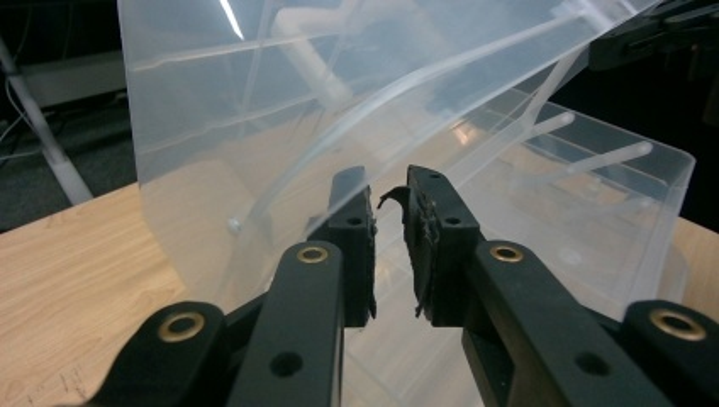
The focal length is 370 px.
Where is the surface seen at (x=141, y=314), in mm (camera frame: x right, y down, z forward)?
(-194, 99, 325)

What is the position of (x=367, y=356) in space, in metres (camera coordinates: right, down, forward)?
(0.006, 0.130, 0.311)

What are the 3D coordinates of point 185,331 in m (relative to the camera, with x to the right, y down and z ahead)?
(-0.028, 0.021, 0.060)

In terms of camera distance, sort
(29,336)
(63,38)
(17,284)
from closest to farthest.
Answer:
(29,336)
(17,284)
(63,38)

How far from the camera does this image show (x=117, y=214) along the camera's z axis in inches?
16.37

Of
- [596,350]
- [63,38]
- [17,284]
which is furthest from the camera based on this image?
[63,38]

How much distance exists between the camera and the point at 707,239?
0.473 m

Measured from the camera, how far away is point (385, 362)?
31.0cm

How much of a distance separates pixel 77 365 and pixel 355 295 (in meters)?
0.320

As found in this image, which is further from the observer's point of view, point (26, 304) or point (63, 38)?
point (63, 38)

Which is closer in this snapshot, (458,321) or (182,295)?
(458,321)

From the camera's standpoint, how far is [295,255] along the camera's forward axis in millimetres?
75

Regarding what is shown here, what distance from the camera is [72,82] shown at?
1.365 metres

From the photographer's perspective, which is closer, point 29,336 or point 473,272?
point 473,272

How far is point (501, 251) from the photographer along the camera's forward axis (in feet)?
0.252

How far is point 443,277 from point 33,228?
479mm

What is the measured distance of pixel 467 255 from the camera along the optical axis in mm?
81

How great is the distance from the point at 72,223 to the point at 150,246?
0.099 metres

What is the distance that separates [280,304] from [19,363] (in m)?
0.354

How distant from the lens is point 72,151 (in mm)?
1559

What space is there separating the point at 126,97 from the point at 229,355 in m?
2.242

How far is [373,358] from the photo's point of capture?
311 mm

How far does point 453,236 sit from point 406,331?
0.276m
